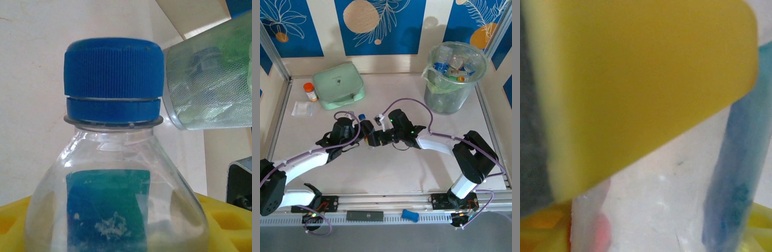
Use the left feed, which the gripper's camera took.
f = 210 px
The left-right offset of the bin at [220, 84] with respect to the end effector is 19.7 centimetres right.
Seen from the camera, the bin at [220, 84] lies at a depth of 37.3 centimetres.
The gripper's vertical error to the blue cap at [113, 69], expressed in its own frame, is 6.0 centimetres up.
